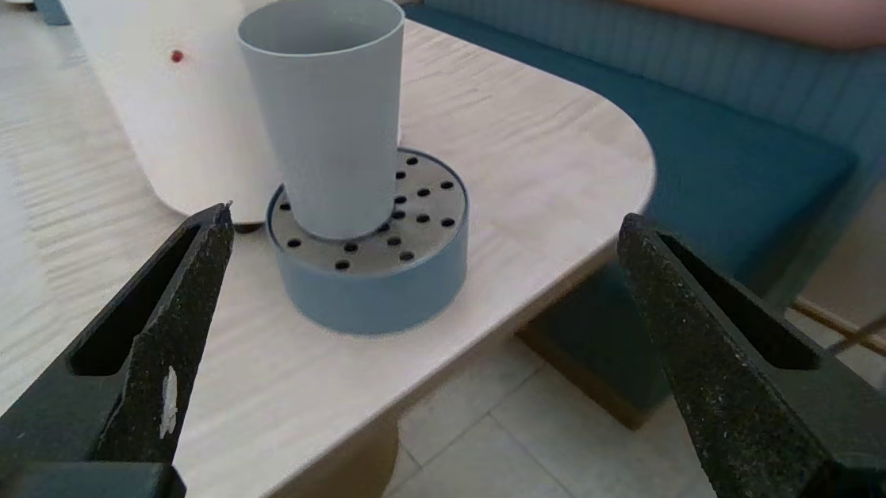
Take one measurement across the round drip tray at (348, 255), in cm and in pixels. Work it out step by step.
Real size ~ 11.1 cm
Endpoints: (282, 277), (468, 218)
Size in the image = sqrt((468 - 282)**2 + (277 - 218)**2) = 195 px
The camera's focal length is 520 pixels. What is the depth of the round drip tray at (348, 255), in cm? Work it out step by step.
Depth = focal length * real size / size in the image = 520 * 11.1 / 195 = 29.6 cm
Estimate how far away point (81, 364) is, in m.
0.083
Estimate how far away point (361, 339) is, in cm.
29.7
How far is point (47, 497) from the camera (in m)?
0.061
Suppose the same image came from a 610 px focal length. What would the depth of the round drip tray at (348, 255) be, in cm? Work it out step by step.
Depth = focal length * real size / size in the image = 610 * 11.1 / 195 = 34.7 cm
